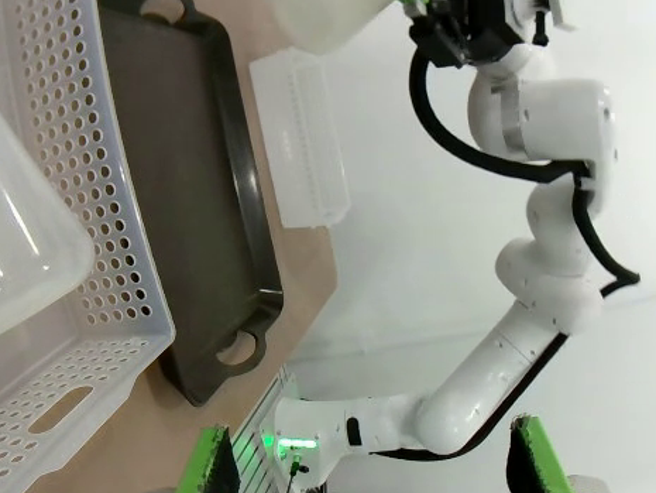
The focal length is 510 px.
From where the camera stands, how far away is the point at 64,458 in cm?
20.9

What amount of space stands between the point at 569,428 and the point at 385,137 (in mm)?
1330

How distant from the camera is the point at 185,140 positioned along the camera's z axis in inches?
20.99

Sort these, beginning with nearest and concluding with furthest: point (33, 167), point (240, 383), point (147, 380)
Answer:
1. point (33, 167)
2. point (147, 380)
3. point (240, 383)

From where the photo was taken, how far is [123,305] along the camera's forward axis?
1.058 ft

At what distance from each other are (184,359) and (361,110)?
140.5 centimetres

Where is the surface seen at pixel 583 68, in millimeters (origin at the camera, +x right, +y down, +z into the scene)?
(832, -601, 1477)

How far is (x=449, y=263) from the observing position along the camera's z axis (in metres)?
1.793

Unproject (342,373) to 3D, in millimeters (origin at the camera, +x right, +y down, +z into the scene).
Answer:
(54, 505, 1997)

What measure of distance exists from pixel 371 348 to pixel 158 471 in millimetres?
1605

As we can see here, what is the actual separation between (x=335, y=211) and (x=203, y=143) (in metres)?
0.309

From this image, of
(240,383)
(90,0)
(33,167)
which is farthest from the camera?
(240,383)

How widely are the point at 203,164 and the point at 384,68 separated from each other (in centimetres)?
124.6

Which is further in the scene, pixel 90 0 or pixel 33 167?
pixel 90 0

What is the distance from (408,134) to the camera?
1.705 meters

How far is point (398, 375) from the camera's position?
1.946m

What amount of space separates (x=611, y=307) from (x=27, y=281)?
1.854 meters

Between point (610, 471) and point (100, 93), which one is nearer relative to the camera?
point (100, 93)

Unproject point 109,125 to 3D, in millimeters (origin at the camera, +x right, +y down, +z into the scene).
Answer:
(-136, -76, 293)

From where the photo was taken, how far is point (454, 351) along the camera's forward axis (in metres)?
1.871

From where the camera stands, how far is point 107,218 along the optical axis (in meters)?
0.308

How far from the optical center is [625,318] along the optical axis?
163.3 cm

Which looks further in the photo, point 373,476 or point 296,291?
point 373,476
